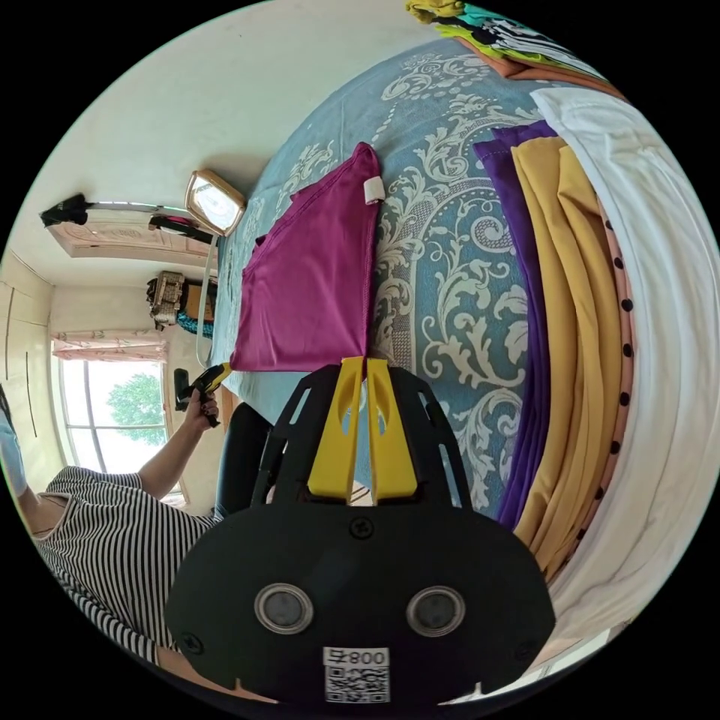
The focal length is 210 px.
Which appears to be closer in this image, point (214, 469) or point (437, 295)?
point (437, 295)

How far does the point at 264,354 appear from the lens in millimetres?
525

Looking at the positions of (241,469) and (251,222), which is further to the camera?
(251,222)

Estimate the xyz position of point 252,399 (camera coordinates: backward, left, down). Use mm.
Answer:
(-609, 350, 107)

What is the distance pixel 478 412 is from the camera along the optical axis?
175 mm

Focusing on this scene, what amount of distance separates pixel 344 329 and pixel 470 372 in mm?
179

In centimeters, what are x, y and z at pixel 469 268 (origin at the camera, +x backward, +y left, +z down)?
(-18.4, -10.8, -9.8)

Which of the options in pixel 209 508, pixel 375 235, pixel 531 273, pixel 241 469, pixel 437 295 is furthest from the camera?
pixel 209 508

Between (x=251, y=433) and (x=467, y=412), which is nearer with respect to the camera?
(x=467, y=412)

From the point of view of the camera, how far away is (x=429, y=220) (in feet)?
0.695

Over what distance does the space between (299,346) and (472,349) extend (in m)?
0.308

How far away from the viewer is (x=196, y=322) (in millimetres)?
2620

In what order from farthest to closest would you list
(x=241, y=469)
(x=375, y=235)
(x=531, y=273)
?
(x=241, y=469) > (x=375, y=235) > (x=531, y=273)

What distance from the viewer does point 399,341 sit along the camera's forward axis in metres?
0.243

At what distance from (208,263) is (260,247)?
1.186m

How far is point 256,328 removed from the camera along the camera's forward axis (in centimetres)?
59.2

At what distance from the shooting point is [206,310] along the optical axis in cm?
266.8

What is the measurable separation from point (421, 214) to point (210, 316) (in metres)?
3.547

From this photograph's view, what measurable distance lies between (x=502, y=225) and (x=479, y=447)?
0.219m

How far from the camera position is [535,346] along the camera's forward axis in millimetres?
127

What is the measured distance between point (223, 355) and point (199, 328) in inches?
22.88

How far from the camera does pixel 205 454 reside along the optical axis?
3355 mm

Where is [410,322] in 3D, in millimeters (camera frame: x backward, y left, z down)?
(-232, -54, -49)
